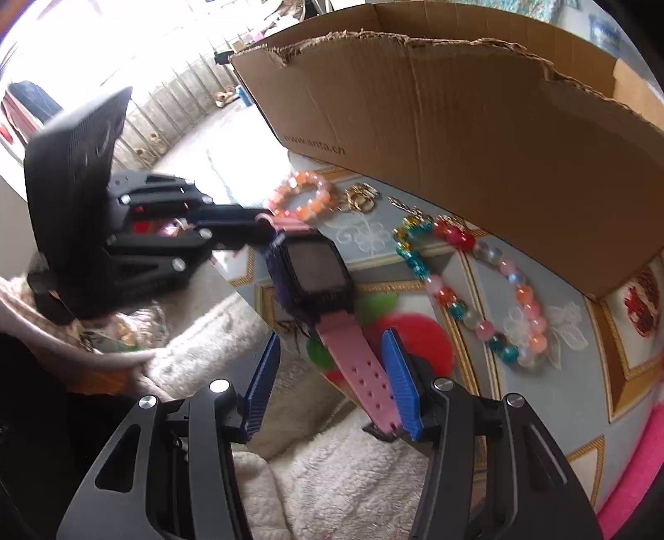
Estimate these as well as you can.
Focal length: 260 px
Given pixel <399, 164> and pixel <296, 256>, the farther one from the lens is pixel <399, 164>.
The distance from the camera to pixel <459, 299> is 12 cm.
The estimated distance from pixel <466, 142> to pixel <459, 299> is 8 cm.
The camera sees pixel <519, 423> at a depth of 5 cm.
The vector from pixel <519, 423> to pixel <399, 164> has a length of 15 cm.
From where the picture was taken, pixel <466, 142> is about 10 cm away.
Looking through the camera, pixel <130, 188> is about 12 cm away.
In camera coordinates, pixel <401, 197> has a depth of 16 cm.
